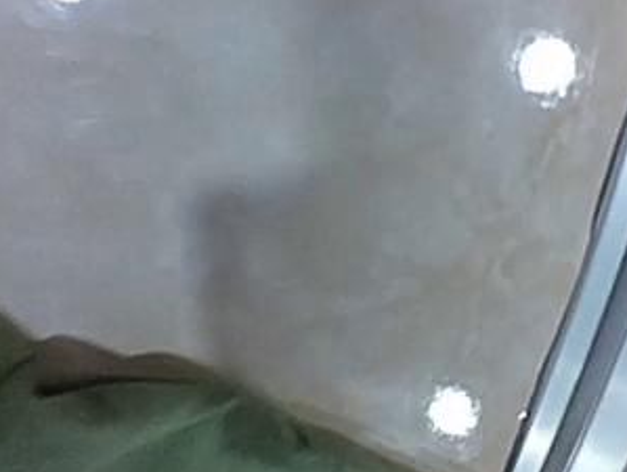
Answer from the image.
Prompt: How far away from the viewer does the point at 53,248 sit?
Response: 140 mm

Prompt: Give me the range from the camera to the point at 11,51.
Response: 122 mm

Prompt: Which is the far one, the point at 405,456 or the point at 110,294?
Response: the point at 405,456

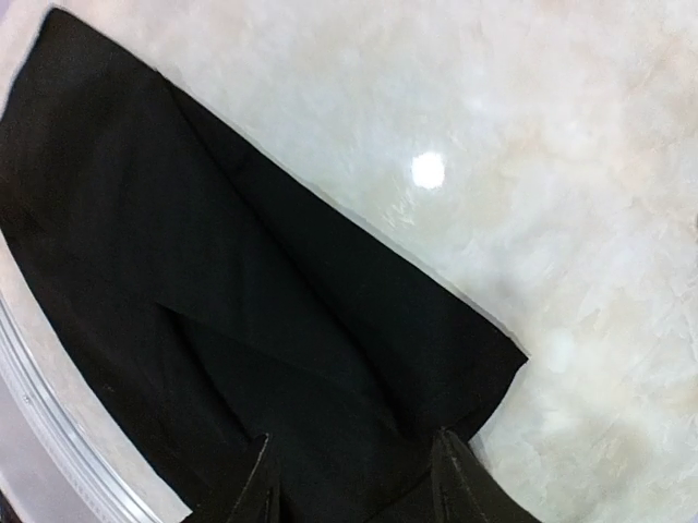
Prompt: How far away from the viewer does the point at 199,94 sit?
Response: 231 mm

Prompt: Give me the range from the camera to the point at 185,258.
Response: 224 mm

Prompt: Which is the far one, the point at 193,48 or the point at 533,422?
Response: the point at 193,48

